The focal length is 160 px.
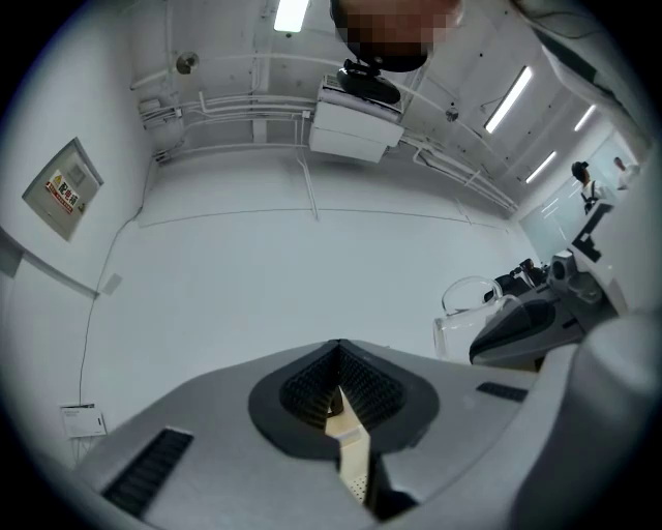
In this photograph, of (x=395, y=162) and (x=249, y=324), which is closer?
(x=249, y=324)

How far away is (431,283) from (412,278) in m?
0.228

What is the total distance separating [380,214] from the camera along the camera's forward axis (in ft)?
4.679

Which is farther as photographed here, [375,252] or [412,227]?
[412,227]

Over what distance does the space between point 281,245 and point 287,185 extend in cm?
64.8

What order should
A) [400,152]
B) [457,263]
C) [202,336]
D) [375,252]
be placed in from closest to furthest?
[202,336]
[375,252]
[457,263]
[400,152]

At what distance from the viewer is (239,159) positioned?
4.360 feet

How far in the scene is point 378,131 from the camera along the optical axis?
128.2 cm

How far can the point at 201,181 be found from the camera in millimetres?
1112

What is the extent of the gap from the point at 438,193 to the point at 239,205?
264.6 centimetres

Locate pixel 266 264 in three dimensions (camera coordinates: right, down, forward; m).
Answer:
(-0.425, -0.001, 0.960)

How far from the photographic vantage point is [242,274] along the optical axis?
0.891 metres

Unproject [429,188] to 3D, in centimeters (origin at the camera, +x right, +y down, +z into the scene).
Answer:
(147.8, -115.2, 201.1)

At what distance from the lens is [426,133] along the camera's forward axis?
1736 mm

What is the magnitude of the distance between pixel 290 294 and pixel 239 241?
518mm

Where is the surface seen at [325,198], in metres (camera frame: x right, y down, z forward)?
(-0.064, -0.601, 1.345)

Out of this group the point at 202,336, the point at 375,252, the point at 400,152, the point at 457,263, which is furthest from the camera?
the point at 400,152

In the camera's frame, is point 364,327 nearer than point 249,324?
No

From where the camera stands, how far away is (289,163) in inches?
57.42

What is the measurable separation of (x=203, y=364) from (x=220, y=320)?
273 millimetres

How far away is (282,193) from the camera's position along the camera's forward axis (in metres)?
1.254

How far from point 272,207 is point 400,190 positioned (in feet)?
4.950

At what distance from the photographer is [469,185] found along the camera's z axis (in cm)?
202.0
